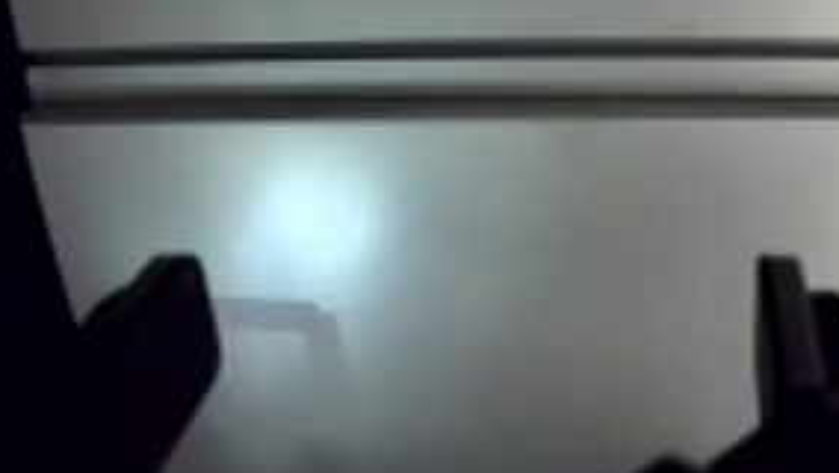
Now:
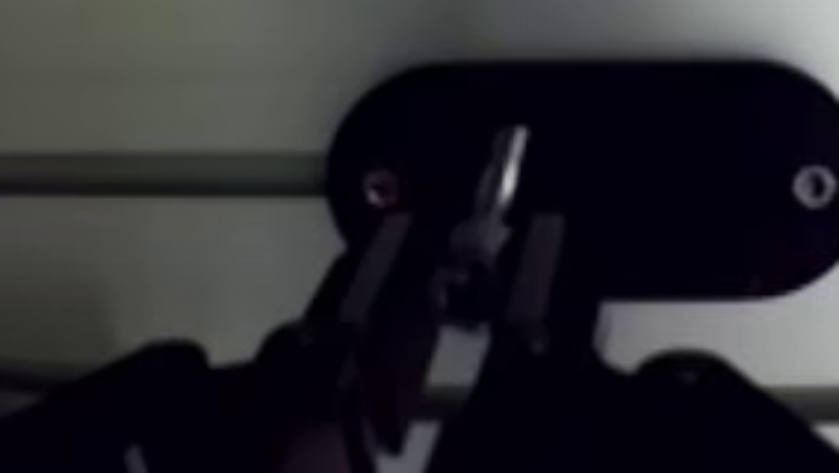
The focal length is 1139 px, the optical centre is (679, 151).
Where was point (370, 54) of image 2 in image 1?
out of view
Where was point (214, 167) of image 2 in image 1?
out of view
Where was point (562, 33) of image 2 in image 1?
out of view
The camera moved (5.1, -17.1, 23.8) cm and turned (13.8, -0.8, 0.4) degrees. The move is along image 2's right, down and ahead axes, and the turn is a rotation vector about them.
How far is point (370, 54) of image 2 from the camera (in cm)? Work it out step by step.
In image 1: out of view, so can't triangulate
Estimated depth ≈ 21.7 cm
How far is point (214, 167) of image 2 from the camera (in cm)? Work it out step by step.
In image 1: out of view, so can't triangulate
Estimated depth ≈ 22.7 cm
